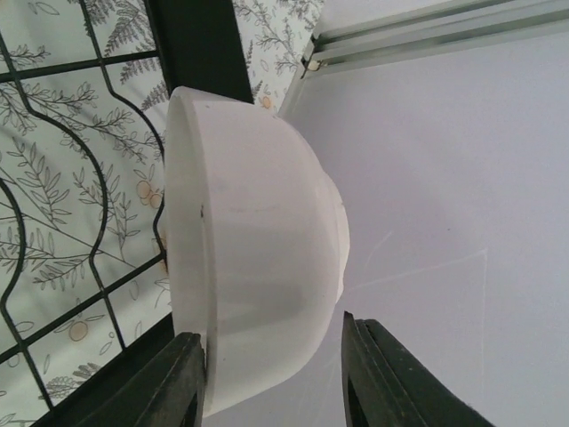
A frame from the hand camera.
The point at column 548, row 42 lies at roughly 0.29m from the camera.
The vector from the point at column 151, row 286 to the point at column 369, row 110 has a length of 0.24m.
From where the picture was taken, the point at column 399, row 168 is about 0.30m away.
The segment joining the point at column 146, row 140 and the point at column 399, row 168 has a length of 0.19m.
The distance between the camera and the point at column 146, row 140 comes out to 0.20m.
